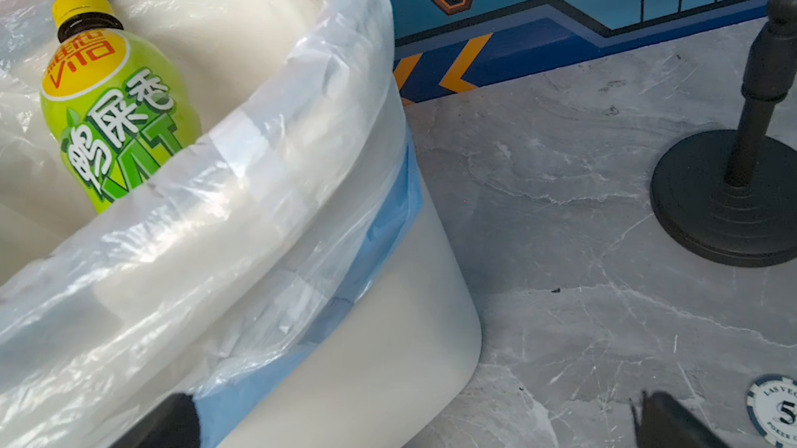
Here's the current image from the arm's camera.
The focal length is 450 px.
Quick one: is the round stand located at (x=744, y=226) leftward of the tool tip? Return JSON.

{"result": false}

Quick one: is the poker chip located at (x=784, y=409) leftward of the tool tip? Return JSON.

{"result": false}

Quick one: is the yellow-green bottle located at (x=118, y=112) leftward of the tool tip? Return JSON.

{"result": true}

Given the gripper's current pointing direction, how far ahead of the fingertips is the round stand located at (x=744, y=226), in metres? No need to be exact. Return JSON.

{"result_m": 0.21}

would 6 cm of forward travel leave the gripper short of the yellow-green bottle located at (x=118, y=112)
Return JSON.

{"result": true}

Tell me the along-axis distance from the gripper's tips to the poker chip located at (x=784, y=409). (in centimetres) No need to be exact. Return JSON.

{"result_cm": 11}

